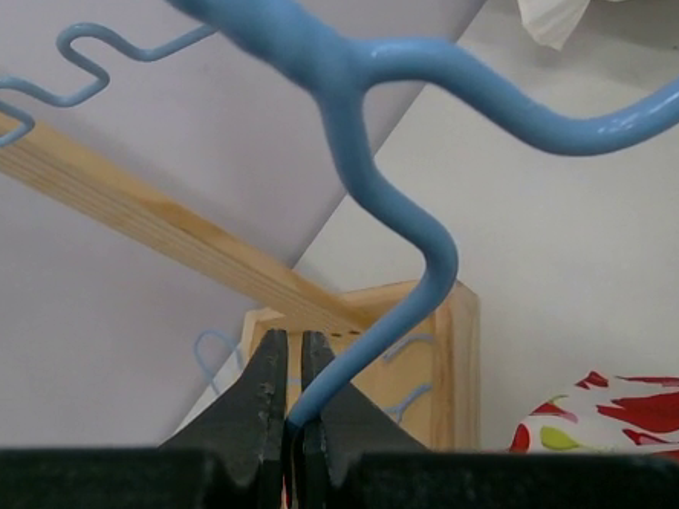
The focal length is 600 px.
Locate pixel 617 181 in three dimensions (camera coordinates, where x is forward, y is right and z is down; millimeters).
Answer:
(500, 225, -60)

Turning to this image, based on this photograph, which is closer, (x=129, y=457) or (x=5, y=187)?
(x=129, y=457)

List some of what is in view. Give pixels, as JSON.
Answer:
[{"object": "blue hanger", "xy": [344, 119]}]

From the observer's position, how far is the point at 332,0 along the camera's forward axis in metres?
0.573

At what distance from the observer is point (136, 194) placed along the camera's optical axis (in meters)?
0.365

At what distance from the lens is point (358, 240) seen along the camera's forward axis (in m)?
0.645

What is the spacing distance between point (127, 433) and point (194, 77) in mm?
403

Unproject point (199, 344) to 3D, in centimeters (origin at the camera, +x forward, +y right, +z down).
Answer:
(66.1, -15.9, 10.1)

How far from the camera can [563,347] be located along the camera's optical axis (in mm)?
468

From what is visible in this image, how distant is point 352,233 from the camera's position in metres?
0.656

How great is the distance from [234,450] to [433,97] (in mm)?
635

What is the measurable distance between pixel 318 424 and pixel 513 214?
0.489m

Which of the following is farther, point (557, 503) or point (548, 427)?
point (548, 427)

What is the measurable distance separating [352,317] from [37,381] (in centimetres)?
31.9

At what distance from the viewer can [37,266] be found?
0.516m

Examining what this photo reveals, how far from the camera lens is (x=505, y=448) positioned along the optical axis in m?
0.462

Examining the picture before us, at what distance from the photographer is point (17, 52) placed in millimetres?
437

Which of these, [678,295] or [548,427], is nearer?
[548,427]
